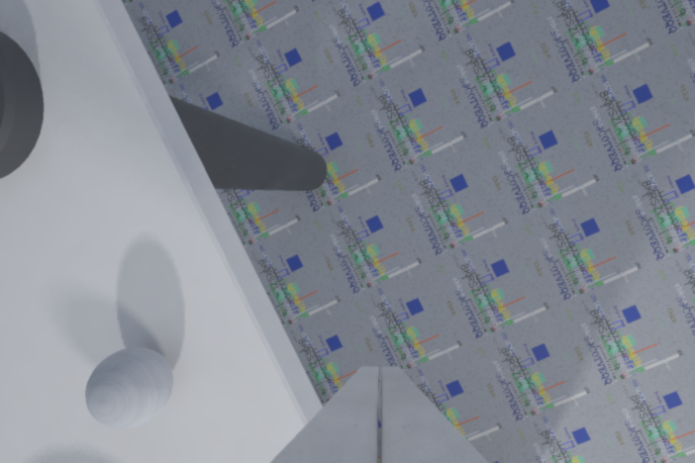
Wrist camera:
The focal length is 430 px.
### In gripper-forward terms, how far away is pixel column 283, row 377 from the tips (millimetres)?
76 millimetres

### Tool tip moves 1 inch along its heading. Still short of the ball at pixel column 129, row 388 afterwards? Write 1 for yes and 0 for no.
1

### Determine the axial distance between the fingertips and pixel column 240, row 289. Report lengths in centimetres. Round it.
8 centimetres

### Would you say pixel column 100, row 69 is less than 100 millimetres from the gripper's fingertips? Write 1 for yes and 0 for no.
0

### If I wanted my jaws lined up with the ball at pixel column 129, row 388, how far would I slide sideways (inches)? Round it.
5 inches to the left

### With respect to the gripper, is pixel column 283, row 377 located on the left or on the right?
left

